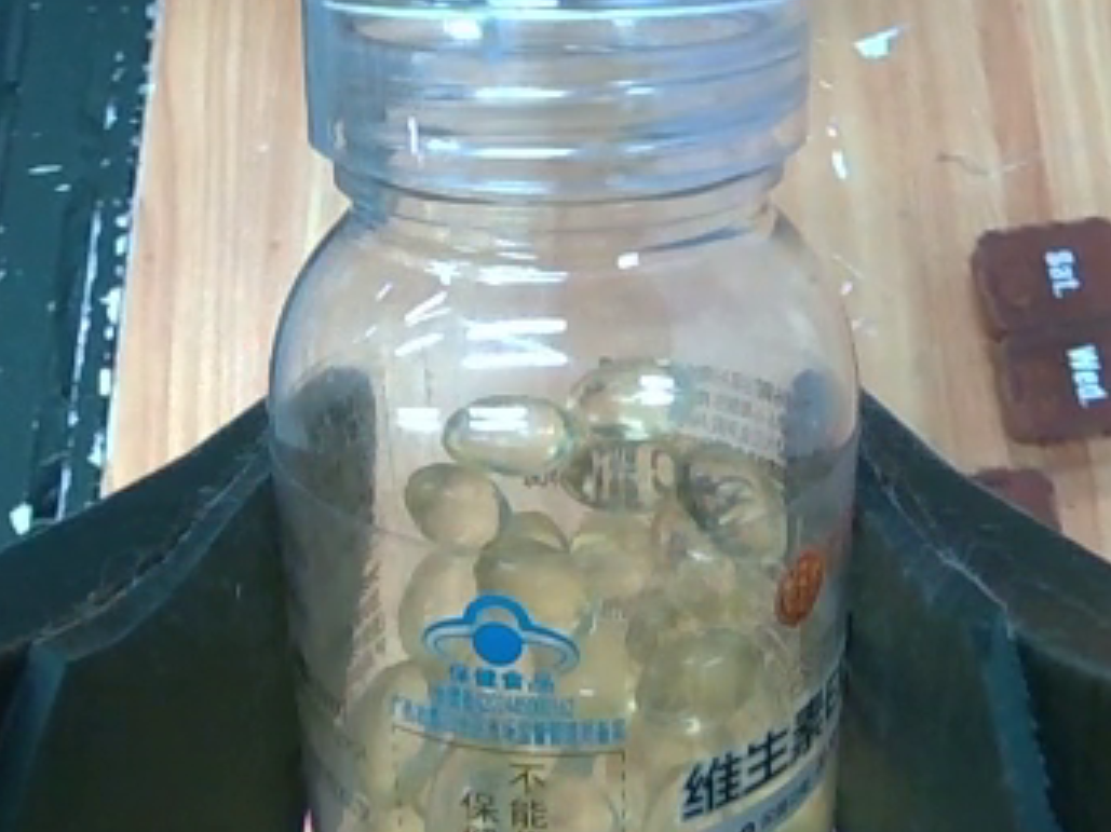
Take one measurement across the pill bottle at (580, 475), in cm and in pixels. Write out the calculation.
Actual span ≈ 4.4 cm
Edges: (280, 475), (850, 475)
Span in pixels = 850 - 280 = 570 px
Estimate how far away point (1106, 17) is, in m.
0.39
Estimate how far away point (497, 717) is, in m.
0.09
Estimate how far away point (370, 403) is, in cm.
8.9
